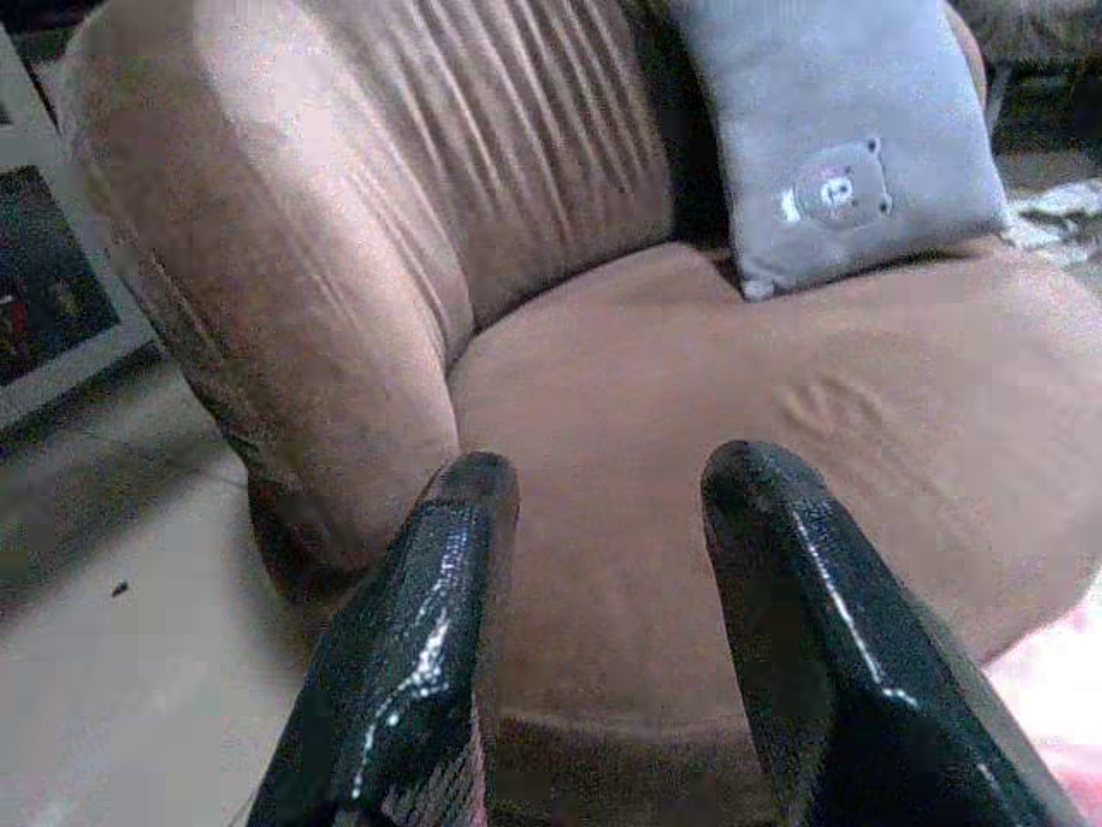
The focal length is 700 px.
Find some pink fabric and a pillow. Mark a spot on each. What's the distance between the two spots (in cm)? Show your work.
Pink fabric: at (1046, 679), depth ≈ 36.8 cm
Pillow: at (858, 164), depth ≈ 61.1 cm
Gap in the image plane ≈ 35.8 cm
Depth gap = 61.1 - 36.8 = 24.3 cm
Distance = √(gap in the image plane² + depth gap²) = √(35.8² + 24.3²) = 43.3 cm
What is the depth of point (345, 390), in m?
0.39
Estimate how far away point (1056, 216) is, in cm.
145.1
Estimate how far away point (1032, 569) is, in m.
0.42
